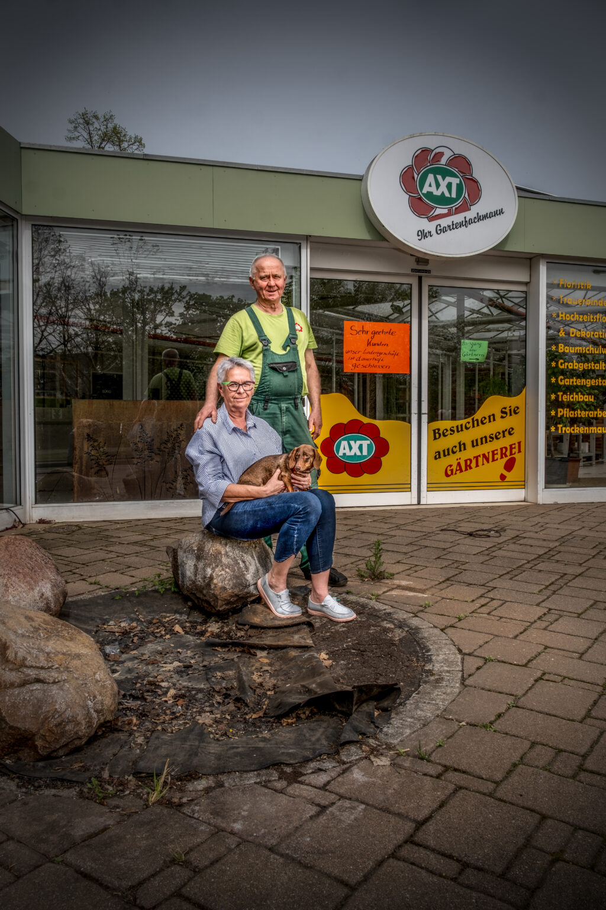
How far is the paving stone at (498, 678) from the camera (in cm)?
315.6
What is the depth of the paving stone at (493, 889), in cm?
177.4
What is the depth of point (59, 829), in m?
2.062
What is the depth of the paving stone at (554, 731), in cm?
264.6
